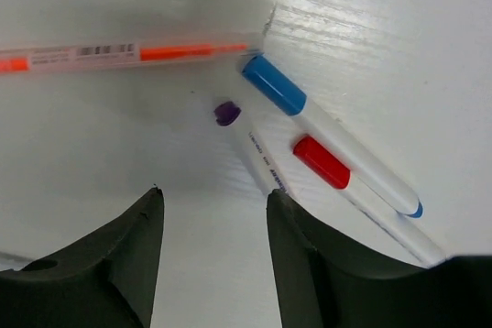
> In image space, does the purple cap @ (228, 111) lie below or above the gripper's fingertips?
Above.
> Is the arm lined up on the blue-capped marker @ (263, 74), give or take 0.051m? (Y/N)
Y.
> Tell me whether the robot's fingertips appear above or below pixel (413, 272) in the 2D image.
Above.
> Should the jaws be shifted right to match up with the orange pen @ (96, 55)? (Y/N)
N.
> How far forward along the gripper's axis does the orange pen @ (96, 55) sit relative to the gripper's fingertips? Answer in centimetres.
About 5.2cm.
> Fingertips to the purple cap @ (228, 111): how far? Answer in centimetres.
About 4.3cm.
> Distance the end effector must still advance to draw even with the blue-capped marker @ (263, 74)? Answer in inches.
About 1.7in.
